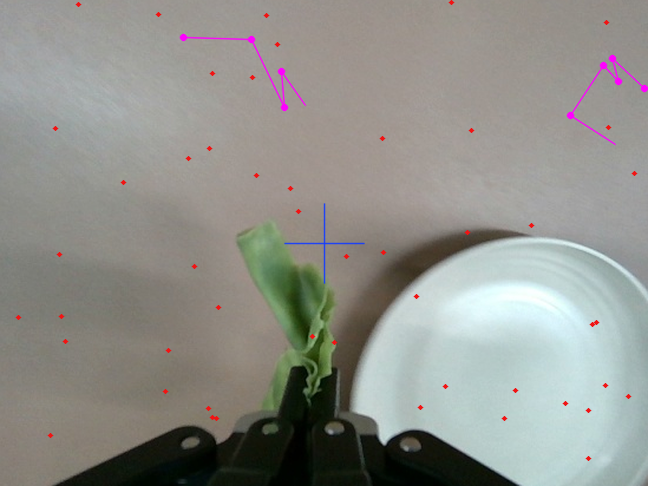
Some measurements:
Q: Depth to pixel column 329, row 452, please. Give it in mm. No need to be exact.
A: 109
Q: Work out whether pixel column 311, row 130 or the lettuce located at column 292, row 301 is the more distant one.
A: pixel column 311, row 130
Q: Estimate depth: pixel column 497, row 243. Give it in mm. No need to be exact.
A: 248
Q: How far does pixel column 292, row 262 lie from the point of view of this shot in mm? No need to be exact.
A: 173
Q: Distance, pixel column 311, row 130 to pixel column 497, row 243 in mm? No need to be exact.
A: 121
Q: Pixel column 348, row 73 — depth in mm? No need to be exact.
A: 253
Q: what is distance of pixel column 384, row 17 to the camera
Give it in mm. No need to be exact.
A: 250
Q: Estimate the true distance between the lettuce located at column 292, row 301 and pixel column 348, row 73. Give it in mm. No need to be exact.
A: 146
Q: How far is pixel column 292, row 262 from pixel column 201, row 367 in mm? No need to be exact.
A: 132
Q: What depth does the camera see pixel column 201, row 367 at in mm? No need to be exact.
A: 271
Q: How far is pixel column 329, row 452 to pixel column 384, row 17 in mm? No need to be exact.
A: 227
